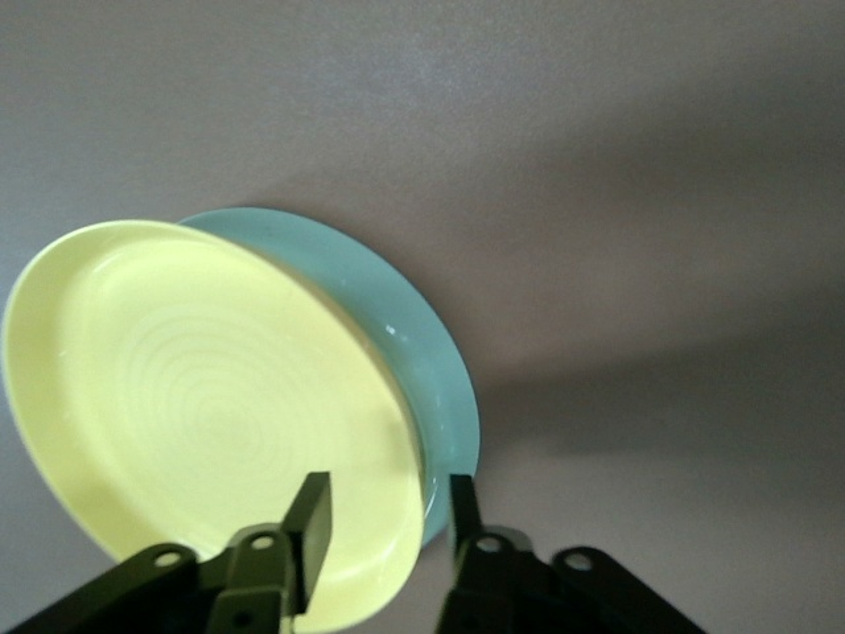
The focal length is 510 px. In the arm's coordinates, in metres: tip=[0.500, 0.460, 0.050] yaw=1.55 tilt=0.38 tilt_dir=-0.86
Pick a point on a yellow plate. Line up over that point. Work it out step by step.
Yellow plate: pixel (182, 377)
Spot straight below the gripper: (410, 467)
Offset right in the picture: about -0.101 m
Offset up in the picture: about 0.018 m
Picture right, in the arm's axes = (cos(yaw), sin(yaw)) = (cos(1.55), sin(1.55)) = (0.021, 1.000)
Picture up, in the arm's axes = (-sin(yaw), cos(yaw)) = (-1.000, 0.021)
Move = offset right * picture right + offset up * picture up = -0.101 * (0.021, 1.000) + 0.018 * (-1.000, 0.021) = (-0.020, -0.101) m
Target = tip + move = (0.500, 0.460) + (-0.020, -0.101) = (0.480, 0.359) m
Length of the move = sqrt((-0.020)^2 + (-0.101)^2) = 0.103 m
Lined up to begin with (within 0.02 m)? 0.103 >= 0.02, so no
